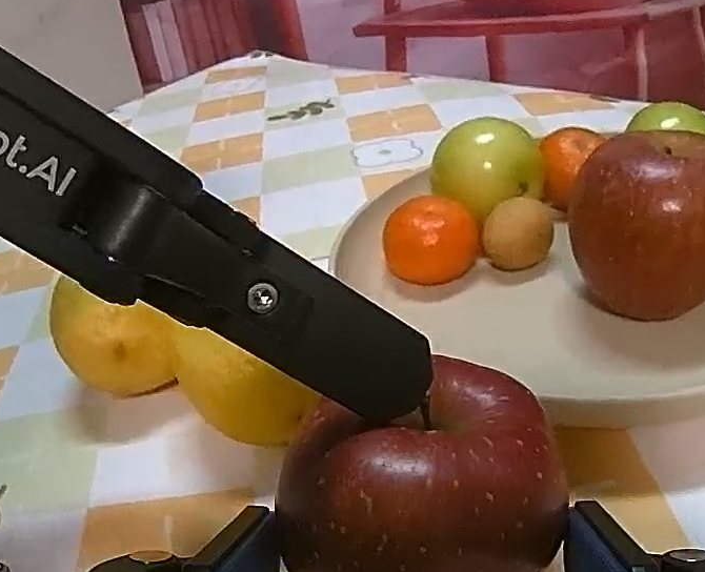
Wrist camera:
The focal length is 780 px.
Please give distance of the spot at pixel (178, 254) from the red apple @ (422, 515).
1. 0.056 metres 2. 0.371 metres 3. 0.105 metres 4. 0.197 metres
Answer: 1
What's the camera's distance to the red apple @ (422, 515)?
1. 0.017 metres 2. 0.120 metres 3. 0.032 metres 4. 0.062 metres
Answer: 2
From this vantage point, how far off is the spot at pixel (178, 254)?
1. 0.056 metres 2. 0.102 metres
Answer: 2
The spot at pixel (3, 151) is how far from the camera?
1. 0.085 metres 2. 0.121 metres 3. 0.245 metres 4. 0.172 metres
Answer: 1
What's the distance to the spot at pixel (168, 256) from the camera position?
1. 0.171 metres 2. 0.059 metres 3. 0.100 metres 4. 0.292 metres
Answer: 3
